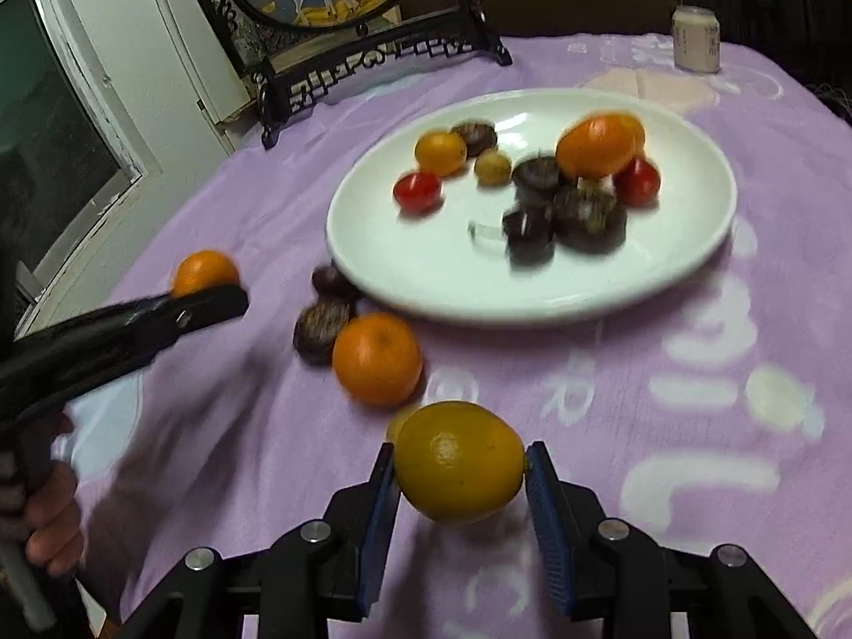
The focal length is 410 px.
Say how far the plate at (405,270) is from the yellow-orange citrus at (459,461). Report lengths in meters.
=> 0.150 meters
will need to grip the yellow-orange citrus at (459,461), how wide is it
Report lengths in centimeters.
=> 3.6 centimeters
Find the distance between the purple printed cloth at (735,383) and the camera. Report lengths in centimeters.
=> 14.7 centimeters
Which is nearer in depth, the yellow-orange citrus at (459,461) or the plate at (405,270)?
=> the yellow-orange citrus
